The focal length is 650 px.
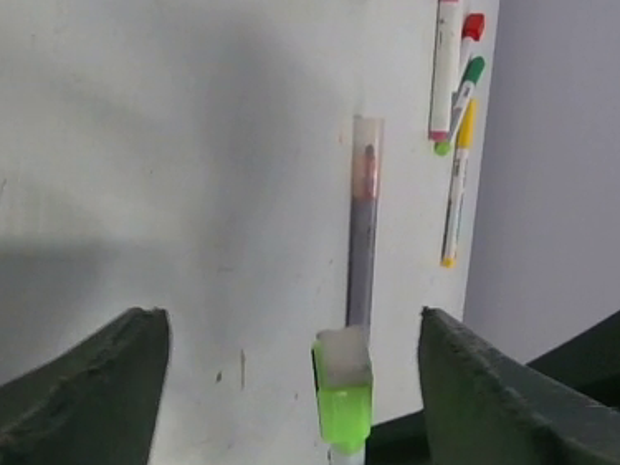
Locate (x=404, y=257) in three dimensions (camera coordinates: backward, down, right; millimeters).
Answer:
(-425, 16, 61)

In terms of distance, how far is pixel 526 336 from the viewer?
0.694 meters

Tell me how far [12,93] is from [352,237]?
0.700 ft

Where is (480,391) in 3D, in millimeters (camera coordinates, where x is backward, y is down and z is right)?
(-94, 23, 24)

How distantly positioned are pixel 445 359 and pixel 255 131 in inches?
5.04

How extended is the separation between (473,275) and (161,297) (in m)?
0.580

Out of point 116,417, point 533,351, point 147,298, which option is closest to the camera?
point 116,417

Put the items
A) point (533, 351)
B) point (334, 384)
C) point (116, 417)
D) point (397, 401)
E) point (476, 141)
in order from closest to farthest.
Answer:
point (116, 417) → point (334, 384) → point (397, 401) → point (476, 141) → point (533, 351)

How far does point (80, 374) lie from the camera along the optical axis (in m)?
0.097

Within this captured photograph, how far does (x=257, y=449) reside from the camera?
247 millimetres

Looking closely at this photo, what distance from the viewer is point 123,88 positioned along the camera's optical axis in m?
0.155

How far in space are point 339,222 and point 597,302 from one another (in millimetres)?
467

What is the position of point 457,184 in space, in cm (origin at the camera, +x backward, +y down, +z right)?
(-54.2, -4.0, 12.1)

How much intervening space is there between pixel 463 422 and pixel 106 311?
0.312 ft

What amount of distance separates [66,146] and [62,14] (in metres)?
0.028

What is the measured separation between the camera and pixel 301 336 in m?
0.276

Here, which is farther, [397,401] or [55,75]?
[397,401]

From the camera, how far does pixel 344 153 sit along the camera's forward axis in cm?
30.2

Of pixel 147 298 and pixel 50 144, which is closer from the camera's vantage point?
pixel 50 144

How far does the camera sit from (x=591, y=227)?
2.219 ft

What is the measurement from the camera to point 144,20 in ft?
0.526

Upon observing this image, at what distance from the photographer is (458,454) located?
10.0cm

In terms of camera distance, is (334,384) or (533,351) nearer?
(334,384)
